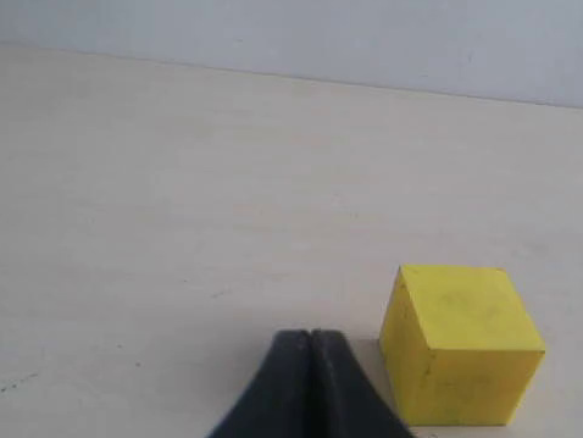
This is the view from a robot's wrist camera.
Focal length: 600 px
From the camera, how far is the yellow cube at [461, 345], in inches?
roughly 10.9 inches
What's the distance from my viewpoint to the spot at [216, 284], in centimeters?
roughly 37.6 centimeters
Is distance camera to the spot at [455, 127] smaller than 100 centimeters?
yes
